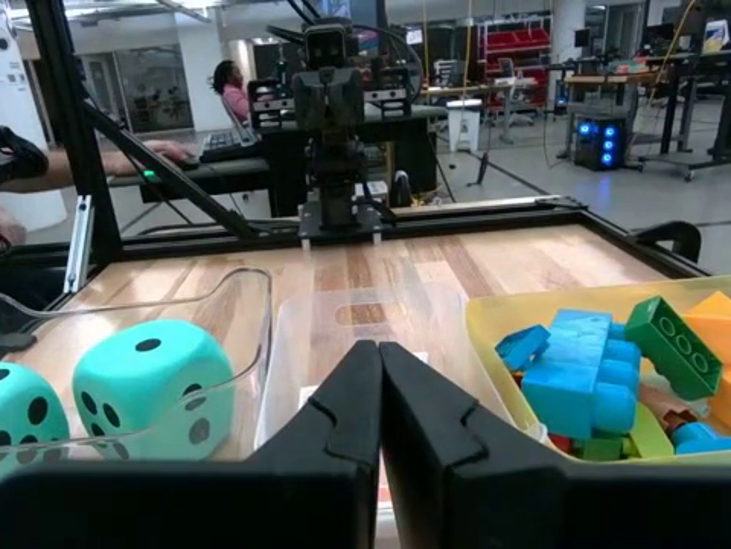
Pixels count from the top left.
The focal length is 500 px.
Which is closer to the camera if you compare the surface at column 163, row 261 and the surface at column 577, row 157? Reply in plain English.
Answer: In the depth comparison of the surface at column 163, row 261 and the surface at column 577, row 157, the closer one is the surface at column 163, row 261.
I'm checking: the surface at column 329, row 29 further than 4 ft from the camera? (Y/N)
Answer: N
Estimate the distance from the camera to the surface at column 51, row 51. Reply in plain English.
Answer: From the viewpoint of this photo, the surface at column 51, row 51 is 2.1 ft away.
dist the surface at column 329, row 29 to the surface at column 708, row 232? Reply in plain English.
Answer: Between the surface at column 329, row 29 and the surface at column 708, row 232, the distance is 11.2 ft.
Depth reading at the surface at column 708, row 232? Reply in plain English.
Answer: As far as I can tell, the surface at column 708, row 232 is 10.5 ft from the camera.
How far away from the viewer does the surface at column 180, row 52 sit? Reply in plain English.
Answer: In this image, the depth of the surface at column 180, row 52 is roughly 14.5 ft.
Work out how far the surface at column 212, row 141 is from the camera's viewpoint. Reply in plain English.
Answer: From where the picture was taken, the surface at column 212, row 141 is about 4.5 ft away.
